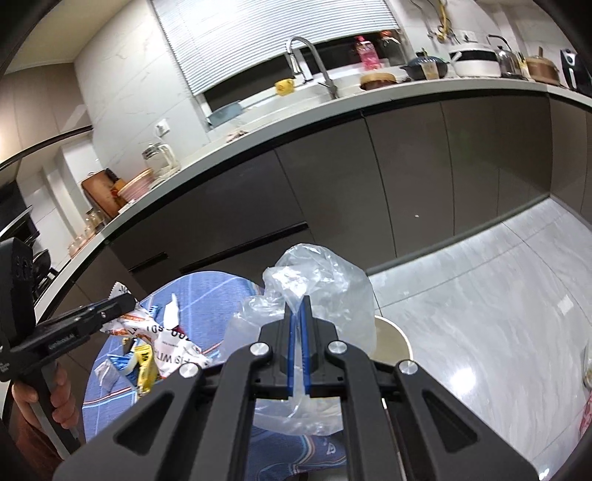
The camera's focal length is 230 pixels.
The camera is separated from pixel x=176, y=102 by 41.5 inches.
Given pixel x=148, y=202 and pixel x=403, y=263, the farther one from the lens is pixel x=403, y=263.
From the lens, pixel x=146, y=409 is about 1.8 inches away.
